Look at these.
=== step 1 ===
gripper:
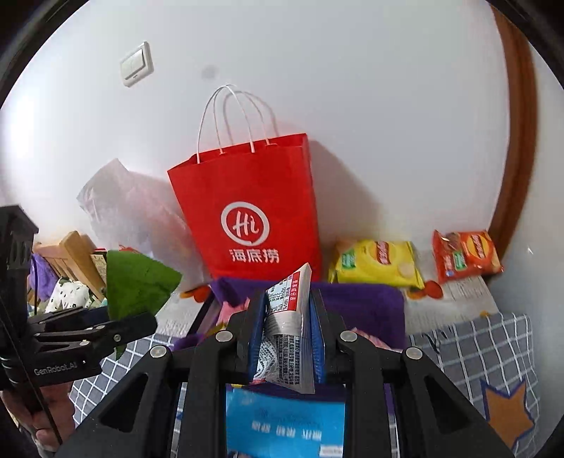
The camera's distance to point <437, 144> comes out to 30.9 cm.
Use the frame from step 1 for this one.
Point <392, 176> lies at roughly 37.0 cm from the camera.
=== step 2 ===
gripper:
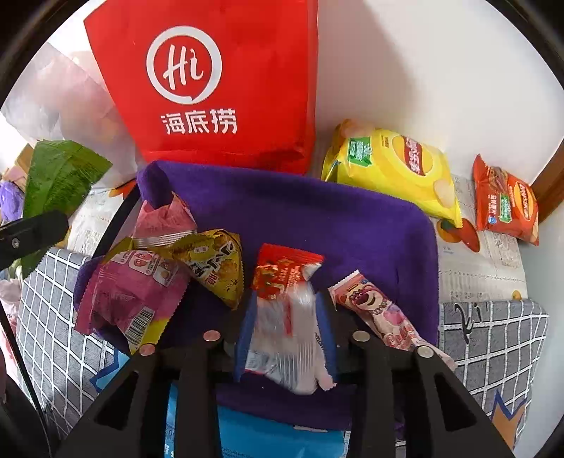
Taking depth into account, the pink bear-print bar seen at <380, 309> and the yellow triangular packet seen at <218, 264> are 12.3 cm apart.
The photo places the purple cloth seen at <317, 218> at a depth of 21.9 cm.
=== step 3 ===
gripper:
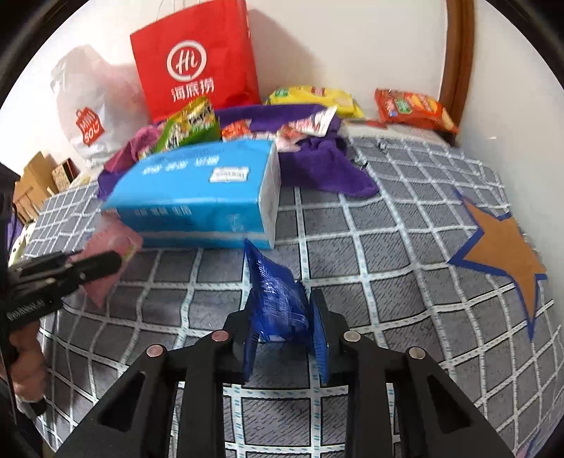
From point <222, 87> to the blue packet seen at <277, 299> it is 39.0 cm.
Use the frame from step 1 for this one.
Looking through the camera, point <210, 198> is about 33.2 cm away.
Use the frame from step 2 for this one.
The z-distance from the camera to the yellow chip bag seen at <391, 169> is 21.0 cm.
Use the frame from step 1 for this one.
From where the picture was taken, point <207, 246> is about 39.7 cm away.
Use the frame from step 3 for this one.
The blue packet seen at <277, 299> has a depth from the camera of 10.2 cm.
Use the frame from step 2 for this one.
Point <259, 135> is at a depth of 18.7 cm.
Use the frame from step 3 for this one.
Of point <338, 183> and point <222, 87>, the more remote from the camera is point <222, 87>.
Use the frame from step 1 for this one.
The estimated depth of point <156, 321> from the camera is 13.7 cm.
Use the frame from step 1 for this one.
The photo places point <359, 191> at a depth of 40.1 cm.
